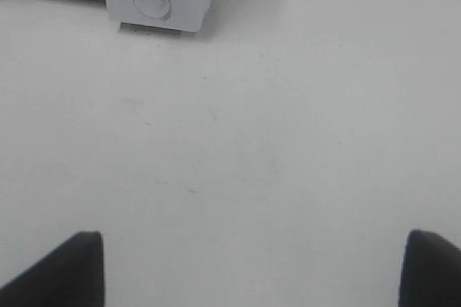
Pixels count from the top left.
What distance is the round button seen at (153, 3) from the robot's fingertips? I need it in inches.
Close to 16.5 inches.

